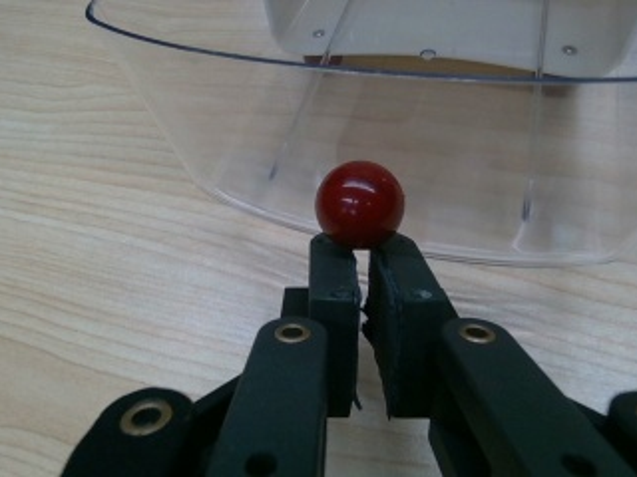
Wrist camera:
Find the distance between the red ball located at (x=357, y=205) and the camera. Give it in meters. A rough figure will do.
The depth of the red ball located at (x=357, y=205) is 0.09 meters.
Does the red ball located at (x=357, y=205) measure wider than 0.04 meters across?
No
